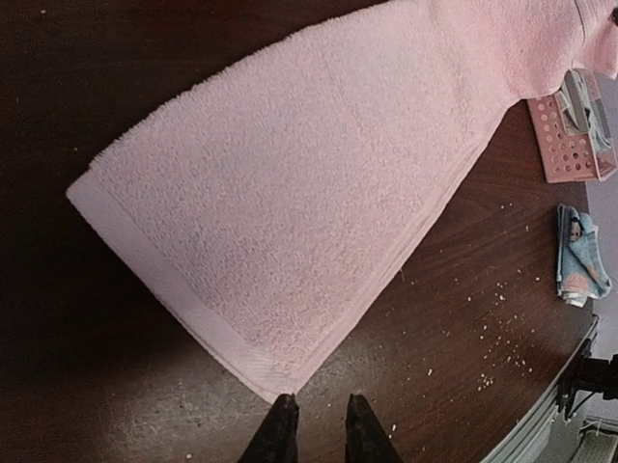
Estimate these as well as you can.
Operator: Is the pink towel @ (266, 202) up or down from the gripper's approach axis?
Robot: Up.
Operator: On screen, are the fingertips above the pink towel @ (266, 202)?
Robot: No.
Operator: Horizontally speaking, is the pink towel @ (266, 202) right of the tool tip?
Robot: No.
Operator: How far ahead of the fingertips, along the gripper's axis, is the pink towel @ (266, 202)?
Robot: Around 3.7 inches.
